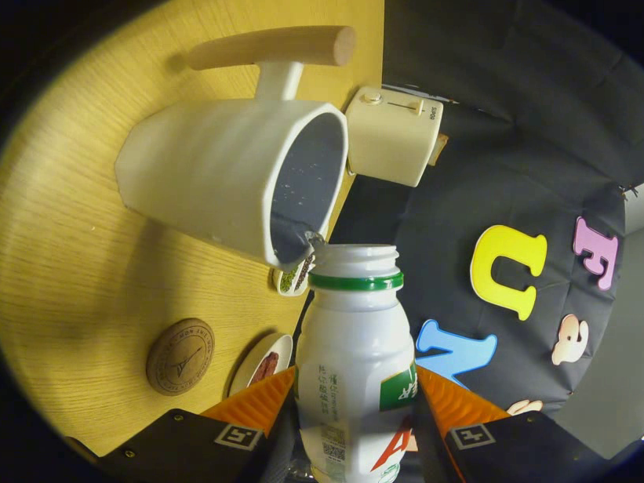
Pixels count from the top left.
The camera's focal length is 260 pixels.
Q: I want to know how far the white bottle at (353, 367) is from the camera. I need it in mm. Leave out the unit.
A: 81
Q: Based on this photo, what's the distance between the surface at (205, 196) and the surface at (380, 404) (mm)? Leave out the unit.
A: 108
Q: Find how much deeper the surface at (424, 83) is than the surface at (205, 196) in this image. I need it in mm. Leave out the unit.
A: 558
